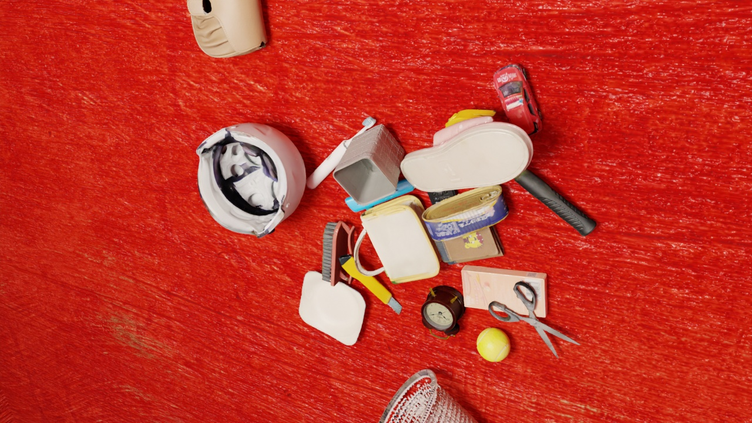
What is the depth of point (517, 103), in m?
0.843
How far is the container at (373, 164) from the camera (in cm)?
98.4
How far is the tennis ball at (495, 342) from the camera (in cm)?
106.2
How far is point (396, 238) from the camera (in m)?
1.033
